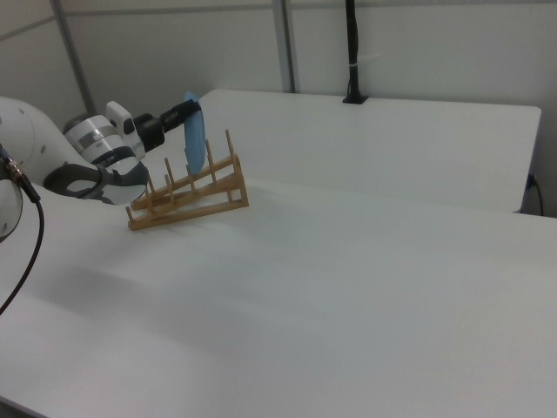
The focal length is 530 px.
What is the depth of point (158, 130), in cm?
112.6
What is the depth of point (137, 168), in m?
0.982
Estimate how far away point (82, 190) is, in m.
0.870
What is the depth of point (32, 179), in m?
0.800
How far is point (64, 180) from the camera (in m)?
0.817
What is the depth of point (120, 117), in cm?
105.2
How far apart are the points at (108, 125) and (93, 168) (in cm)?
15.5
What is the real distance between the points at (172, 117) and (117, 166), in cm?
22.2
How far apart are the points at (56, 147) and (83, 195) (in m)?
0.127
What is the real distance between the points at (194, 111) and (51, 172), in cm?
46.4
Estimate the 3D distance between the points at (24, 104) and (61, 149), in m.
0.081
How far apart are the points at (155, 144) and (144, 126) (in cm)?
4.8
